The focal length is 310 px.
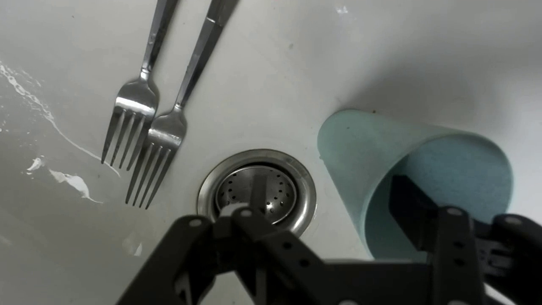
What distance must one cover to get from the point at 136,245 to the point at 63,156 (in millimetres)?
98

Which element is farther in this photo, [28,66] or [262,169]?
[262,169]

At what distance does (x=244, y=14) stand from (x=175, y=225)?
0.191 meters

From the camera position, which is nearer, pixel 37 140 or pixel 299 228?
pixel 37 140

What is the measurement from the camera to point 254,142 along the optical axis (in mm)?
284

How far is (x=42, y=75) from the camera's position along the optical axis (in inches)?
8.81

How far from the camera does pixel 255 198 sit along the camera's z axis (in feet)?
0.448

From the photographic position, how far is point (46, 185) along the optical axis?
24.4 cm

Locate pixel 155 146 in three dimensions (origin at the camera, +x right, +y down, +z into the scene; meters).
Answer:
(-0.099, -0.007, 0.260)

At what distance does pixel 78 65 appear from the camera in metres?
0.228

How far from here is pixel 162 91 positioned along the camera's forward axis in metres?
0.251

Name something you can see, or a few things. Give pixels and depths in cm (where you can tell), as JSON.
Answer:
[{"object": "drain", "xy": [279, 187], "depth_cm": 29.9}, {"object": "cup", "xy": [376, 146]}]

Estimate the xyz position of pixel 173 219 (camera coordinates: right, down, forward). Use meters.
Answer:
(-0.092, 0.059, 0.285)

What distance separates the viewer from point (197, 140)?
271 mm

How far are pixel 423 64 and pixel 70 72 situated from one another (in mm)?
283

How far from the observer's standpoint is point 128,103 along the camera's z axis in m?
0.245

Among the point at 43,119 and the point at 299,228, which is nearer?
the point at 43,119
